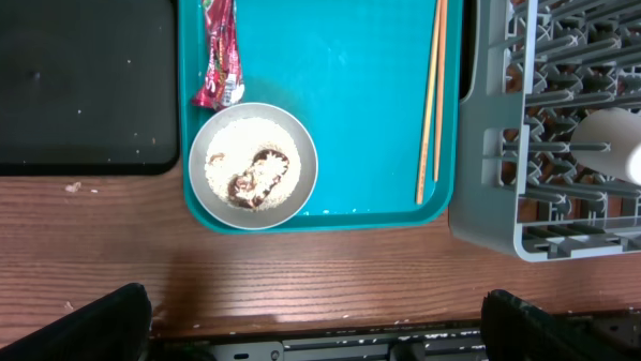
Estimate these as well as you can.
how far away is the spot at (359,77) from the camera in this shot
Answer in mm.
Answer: 389
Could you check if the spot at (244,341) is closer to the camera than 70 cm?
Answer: Yes
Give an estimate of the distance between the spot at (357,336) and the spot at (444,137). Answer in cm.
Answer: 25.3
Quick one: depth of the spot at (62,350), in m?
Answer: 0.063
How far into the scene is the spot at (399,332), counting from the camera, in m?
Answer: 0.415
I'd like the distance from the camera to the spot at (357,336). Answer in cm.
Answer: 40.0
